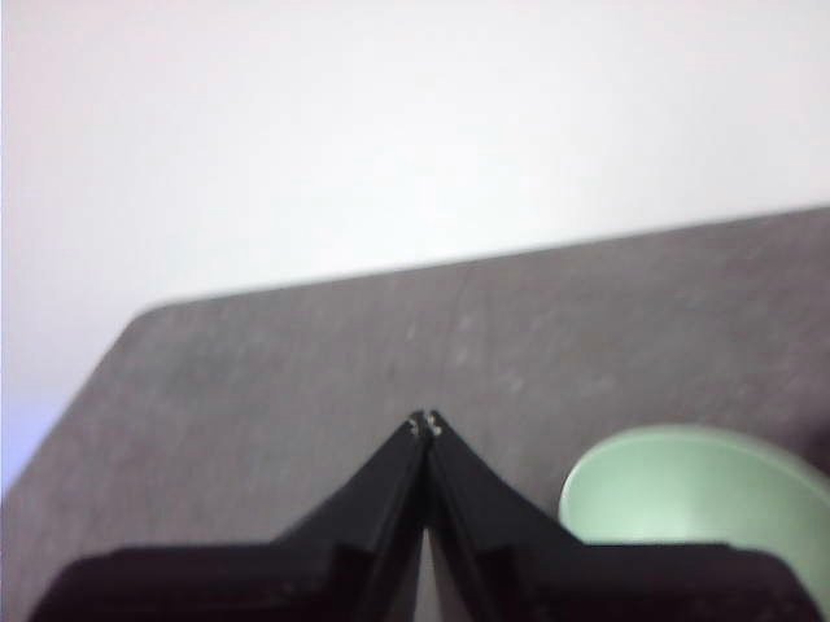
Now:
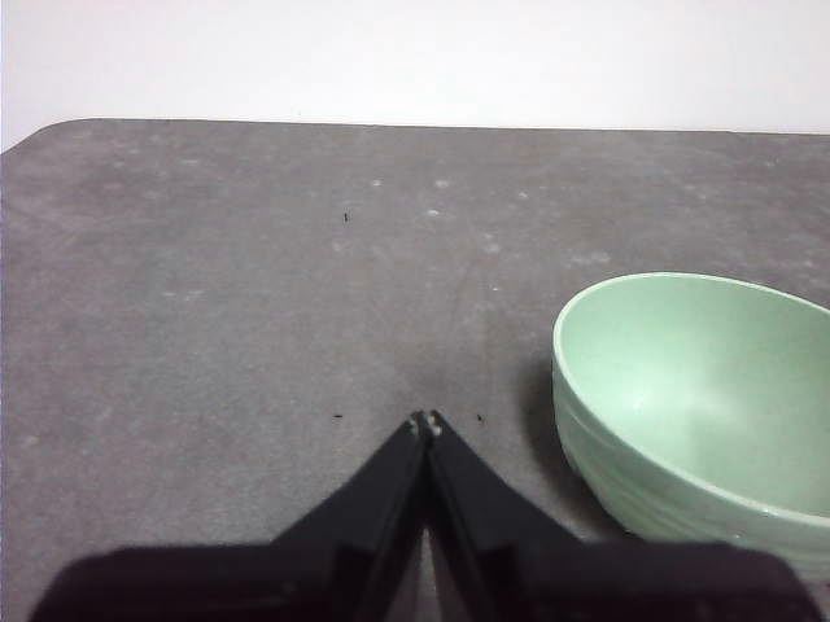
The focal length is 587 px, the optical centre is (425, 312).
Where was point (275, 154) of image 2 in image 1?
[324, 315]
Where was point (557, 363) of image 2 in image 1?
hidden
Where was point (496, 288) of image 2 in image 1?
[519, 429]
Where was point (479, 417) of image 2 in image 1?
hidden
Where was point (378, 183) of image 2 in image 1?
[411, 333]
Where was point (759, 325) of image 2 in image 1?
[719, 464]
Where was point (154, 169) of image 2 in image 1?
[231, 348]
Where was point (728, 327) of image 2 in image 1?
[696, 466]
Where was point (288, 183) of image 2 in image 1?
[339, 345]
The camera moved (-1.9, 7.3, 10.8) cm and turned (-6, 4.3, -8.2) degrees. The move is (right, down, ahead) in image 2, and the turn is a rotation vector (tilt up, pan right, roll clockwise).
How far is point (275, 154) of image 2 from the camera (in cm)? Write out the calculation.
Same point in image 1: (324, 315)
Lens distortion: small
Without the rotation = (324, 315) rotated by (6, -4.3, 8.2) degrees = (282, 235)
Parallax in y = 235 - 154 = 81 px
Pixels from centre = 235 - 312 = -77 px
Depth = (focal length × move down - pixels from centre × move ahead) / parallax = (587 × 7.3 - (-77) × 10.8) / 81 = (4285.1 - (-831.6)) / 81 = 5116.7 / 81 = 63.2 cm
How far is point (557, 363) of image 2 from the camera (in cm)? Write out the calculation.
Same point in image 1: hidden, so can't triangulate
Estimated depth ≈ 23.3 cm
